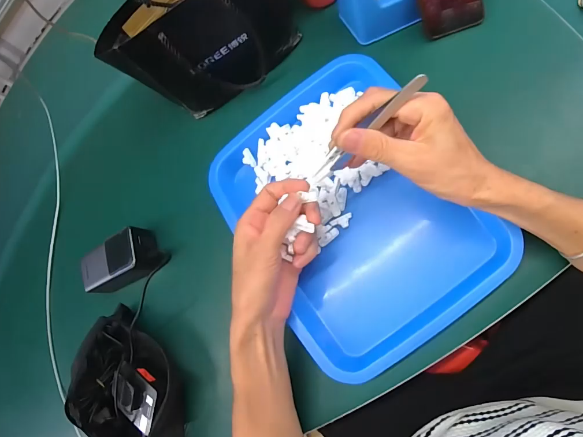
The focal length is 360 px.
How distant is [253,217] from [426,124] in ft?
0.538

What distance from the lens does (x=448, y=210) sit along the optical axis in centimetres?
31.7

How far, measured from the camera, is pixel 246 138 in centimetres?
38.3

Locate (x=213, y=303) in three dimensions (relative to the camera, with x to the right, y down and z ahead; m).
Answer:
(-0.102, 0.105, 0.432)

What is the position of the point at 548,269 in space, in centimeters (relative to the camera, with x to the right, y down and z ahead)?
(23.9, 5.2, 26.8)

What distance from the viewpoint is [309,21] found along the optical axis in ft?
1.358

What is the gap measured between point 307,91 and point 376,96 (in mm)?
153

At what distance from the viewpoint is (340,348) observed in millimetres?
326

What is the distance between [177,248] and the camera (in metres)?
0.441

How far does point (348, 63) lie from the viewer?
35.2 centimetres

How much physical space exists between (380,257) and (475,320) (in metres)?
0.111

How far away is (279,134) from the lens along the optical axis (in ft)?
1.256

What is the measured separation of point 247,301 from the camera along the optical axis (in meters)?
0.288

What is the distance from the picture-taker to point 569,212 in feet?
0.703

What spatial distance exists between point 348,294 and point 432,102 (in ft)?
0.652

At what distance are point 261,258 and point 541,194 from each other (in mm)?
229

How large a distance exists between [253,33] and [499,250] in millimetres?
339

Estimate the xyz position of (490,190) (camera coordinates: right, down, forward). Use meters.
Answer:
(0.142, -0.021, 0.226)
